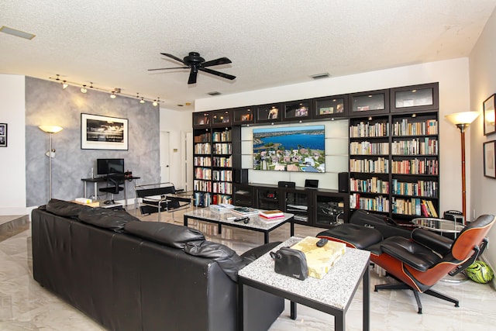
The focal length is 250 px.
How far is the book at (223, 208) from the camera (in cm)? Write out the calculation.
Edge pixels: (209, 207), (234, 207)
True span across the line of sight ≈ 38.3 cm
Apparent span = 234 − 209 = 25 px
Depth = focal length × true span / apparent span = 250 × 38.3 / 25 = 383.0 cm
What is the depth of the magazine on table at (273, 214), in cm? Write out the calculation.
Edge pixels: (258, 215), (284, 214)
True span across the line of sight ≈ 34.4 cm
Apparent span = √((284 − 258)² + (215 − 214)²) = 26 px
Depth = focal length × true span / apparent span = 250 × 34.4 / 26 = 330.8 cm
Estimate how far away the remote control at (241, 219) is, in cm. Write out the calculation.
Edge pixels: (233, 221), (250, 219)
True span across the line of sight ≈ 21.2 cm
Apparent span = √((250 − 233)² + (221 − 219)²) = 17 px
Depth = focal length × true span / apparent span = 250 × 21.2 / 17 = 311.8 cm
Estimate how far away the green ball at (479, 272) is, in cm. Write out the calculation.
Edge pixels: (473, 261), (491, 281)
True span across the line of sight ≈ 26.8 cm
Apparent span = √((491 − 473)² + (281 − 261)²) = 27 px
Depth = focal length × true span / apparent span = 250 × 26.8 / 27 = 248.1 cm
